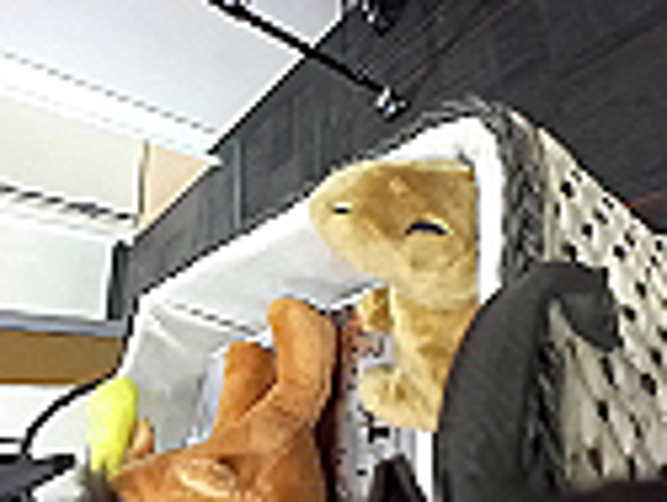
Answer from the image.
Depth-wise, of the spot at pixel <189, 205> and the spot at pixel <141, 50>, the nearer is the spot at pixel <141, 50>.
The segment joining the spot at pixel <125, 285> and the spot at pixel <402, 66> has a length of 2.91m.
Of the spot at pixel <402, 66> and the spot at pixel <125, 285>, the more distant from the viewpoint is the spot at pixel <125, 285>.
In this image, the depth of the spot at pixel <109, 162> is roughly 3.56m.
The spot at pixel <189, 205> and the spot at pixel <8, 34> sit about 1.23m from each other.
